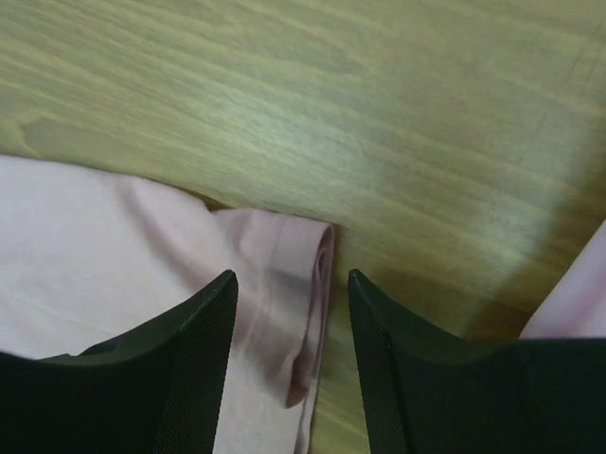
The distance between the camera and the spot at pixel x=272, y=421 comes out to 187 mm.
The spot at pixel x=415, y=287 has a depth from the camera of 158 mm.
In the comparison between the spot at pixel x=264, y=78 and the spot at pixel x=583, y=254, the closer to the camera is the spot at pixel x=583, y=254.
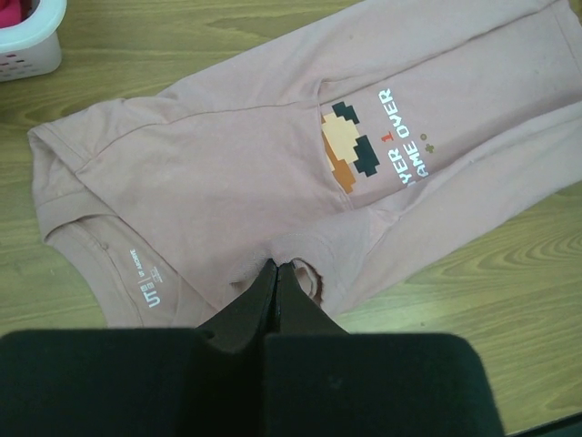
The distance between the camera and the spot at pixel x=489, y=33 comes out to 419 mm.
The spot at pixel x=71, y=169 has a depth from the camera of 294 mm.
In the comparison between the spot at pixel x=546, y=118 and the spot at pixel x=43, y=403, the closer to the camera is the spot at pixel x=43, y=403.
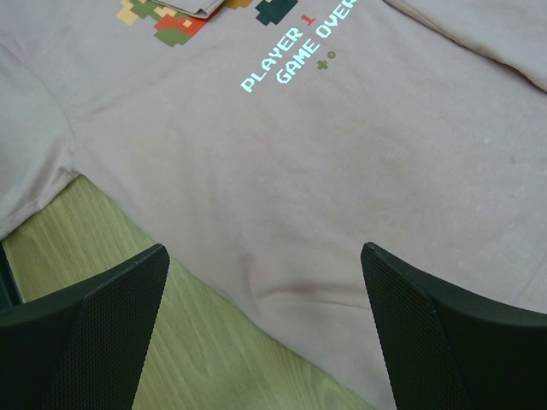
The distance between the camera and the spot at pixel x=135, y=226 comes out to 282 mm.
The spot at pixel x=285, y=283 has a depth from the camera of 262 mm.
